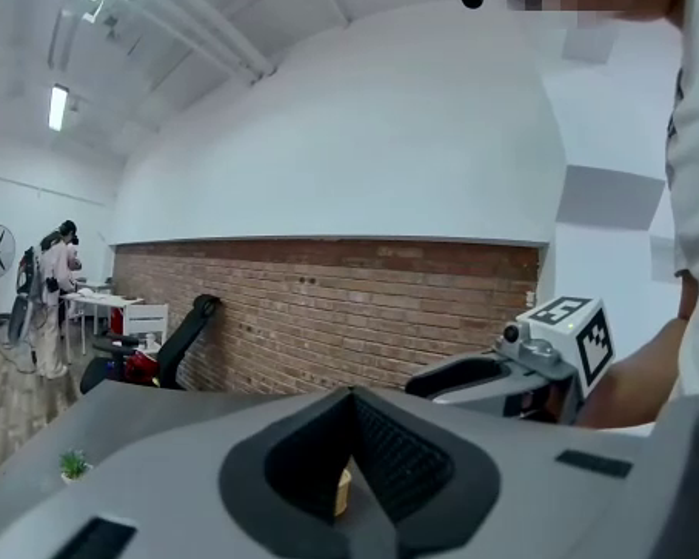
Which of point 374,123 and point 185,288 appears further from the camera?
point 185,288

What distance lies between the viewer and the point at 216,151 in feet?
5.203

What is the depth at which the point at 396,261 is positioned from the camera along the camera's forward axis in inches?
42.76

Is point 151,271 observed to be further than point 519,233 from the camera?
Yes

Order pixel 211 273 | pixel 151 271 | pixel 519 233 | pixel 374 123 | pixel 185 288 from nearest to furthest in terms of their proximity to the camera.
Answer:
pixel 519 233, pixel 374 123, pixel 211 273, pixel 185 288, pixel 151 271

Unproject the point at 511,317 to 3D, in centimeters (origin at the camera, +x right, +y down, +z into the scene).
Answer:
(67.9, 16.5, 85.8)

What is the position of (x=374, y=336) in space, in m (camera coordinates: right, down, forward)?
(0.123, 0.277, 1.107)

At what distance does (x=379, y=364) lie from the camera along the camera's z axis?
3.565 feet

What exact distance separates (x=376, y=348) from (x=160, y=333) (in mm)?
1937

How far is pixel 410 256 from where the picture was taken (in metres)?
1.059

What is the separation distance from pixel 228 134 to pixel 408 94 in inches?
55.58

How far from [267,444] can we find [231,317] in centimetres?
168.9

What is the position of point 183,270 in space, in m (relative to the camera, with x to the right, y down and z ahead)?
(-1.509, -0.076, 1.858)

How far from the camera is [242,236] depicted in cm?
134.3

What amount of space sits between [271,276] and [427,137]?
1141mm

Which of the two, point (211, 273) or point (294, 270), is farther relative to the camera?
point (211, 273)

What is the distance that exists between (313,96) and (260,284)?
124.2cm

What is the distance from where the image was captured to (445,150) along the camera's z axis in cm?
88.0

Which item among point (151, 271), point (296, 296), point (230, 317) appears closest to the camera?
point (296, 296)

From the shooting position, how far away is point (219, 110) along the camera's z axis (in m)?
1.677

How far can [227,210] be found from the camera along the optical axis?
4.716ft

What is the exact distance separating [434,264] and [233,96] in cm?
220.0

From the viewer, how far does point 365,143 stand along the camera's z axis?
3.404 ft
